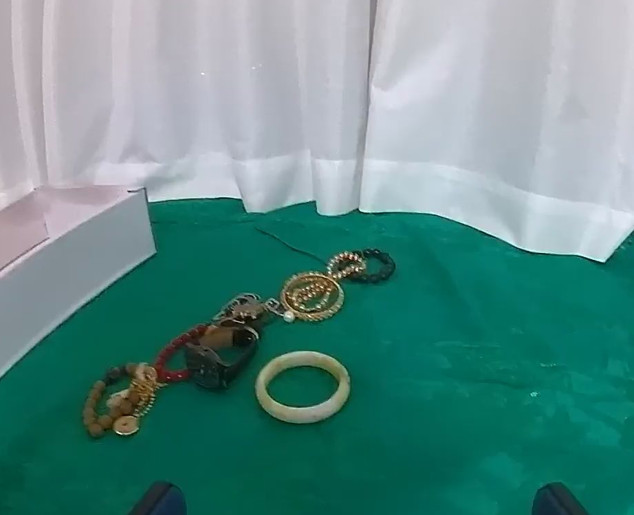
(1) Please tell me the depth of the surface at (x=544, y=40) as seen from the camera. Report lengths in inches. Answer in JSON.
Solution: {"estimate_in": 18.2}
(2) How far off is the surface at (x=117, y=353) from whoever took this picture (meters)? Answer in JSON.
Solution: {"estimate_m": 0.384}
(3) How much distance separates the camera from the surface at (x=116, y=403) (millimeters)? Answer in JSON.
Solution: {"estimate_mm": 315}
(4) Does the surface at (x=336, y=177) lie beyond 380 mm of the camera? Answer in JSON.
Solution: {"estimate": true}
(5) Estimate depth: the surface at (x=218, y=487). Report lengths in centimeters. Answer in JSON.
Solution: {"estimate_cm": 24.9}
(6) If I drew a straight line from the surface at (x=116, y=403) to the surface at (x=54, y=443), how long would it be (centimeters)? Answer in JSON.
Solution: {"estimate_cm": 6.8}
